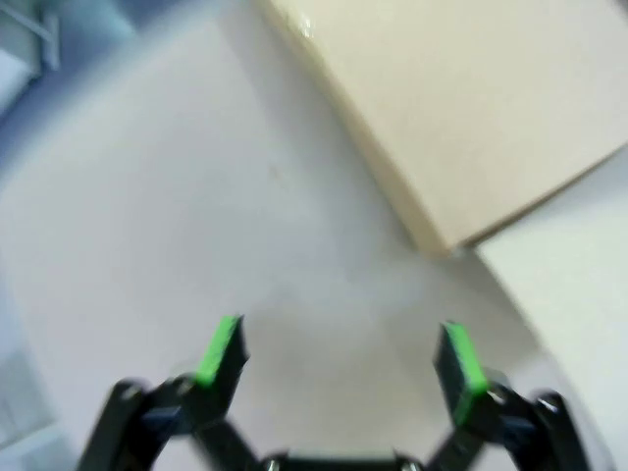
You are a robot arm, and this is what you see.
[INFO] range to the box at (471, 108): 12.8 cm
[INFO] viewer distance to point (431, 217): 12.8 cm
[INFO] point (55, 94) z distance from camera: 136.5 cm
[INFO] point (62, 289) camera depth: 27.2 cm
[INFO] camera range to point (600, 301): 9.2 cm
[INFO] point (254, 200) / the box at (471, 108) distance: 16.3 cm
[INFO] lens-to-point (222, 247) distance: 25.0 cm
